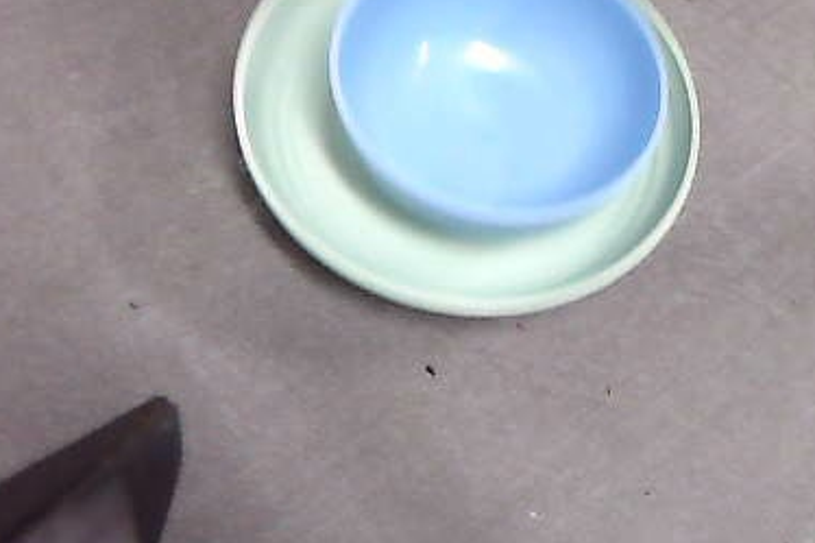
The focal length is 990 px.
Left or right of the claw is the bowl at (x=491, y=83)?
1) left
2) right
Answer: 1
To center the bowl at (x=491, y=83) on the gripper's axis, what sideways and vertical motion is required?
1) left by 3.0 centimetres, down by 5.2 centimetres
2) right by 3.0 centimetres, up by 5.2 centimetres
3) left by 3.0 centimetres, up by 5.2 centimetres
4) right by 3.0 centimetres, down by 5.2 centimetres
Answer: 1
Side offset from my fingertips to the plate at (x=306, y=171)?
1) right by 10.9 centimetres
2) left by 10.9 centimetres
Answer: 2
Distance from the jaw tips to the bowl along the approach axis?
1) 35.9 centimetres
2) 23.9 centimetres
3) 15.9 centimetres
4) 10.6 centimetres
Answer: 1
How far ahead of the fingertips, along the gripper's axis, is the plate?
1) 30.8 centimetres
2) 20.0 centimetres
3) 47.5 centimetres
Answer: 1
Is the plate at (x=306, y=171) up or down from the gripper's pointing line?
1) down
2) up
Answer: 1
